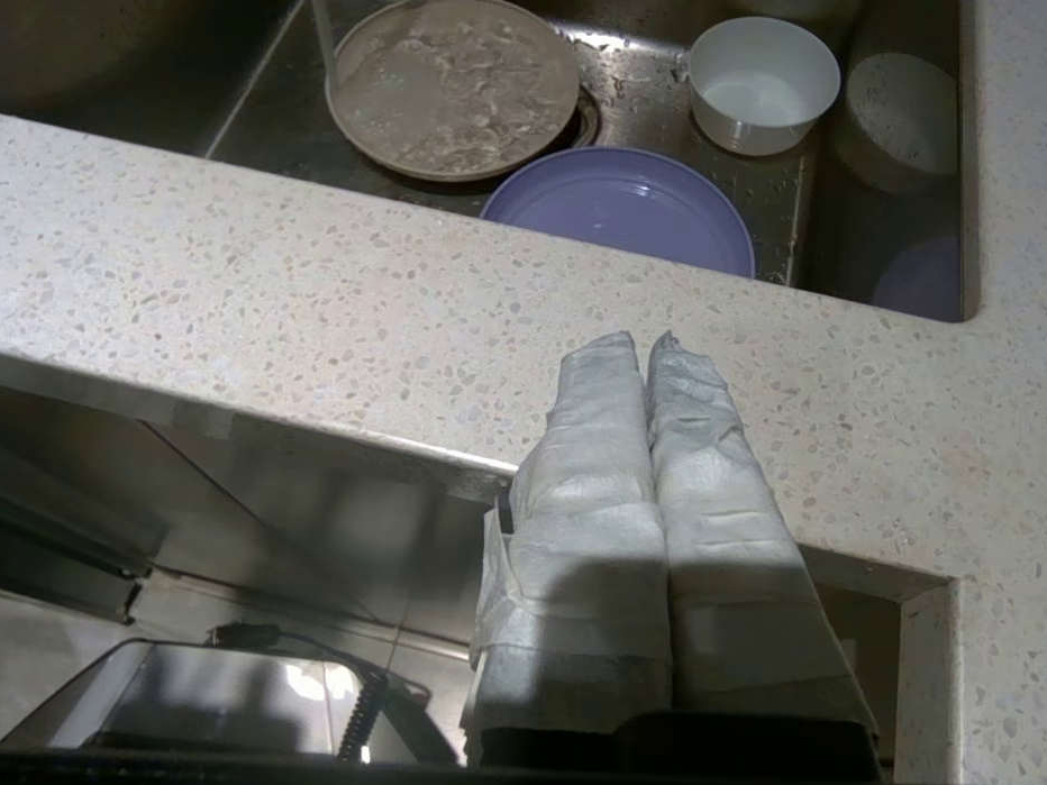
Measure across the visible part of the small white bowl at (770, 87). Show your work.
Actual span ≈ 11.8 cm
Endpoints: (689, 87), (839, 87)
Span in the image = 839 - 689 = 150 px
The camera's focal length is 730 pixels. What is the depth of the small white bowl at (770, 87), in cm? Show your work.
Distance from the camera = focal length × actual span / span in the image = 730 × 11.8 / 150 = 57.4 cm
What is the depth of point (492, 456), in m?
0.238
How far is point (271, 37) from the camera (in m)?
0.624
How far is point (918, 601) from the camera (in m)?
0.242
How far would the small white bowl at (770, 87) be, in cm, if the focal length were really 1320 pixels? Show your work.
Distance from the camera = focal length × actual span / span in the image = 1320 × 11.8 / 150 = 103.8 cm
